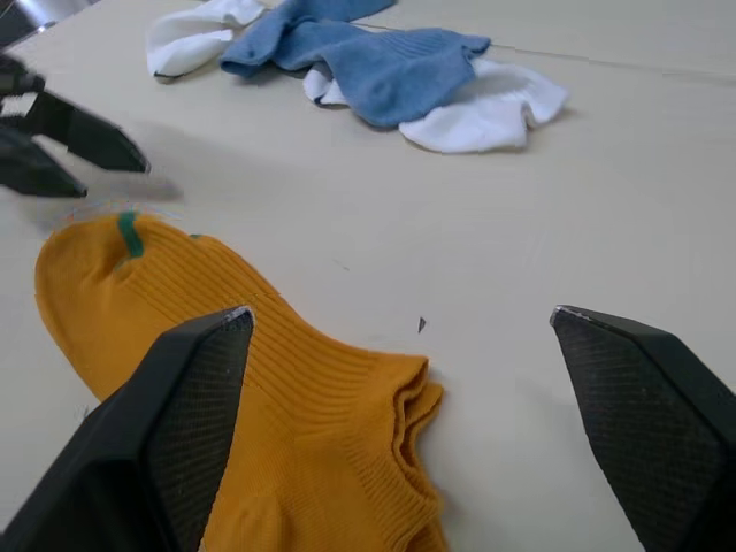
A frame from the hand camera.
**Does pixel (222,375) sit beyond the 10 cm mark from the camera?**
no

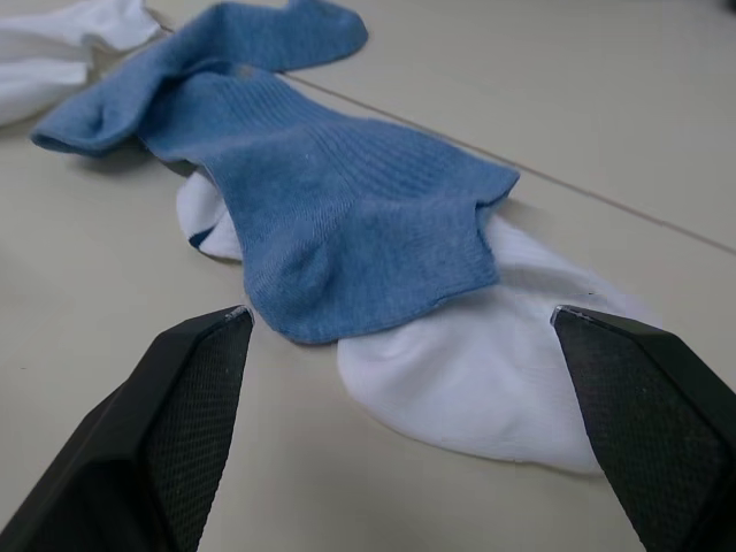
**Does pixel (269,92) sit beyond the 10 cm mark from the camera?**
yes

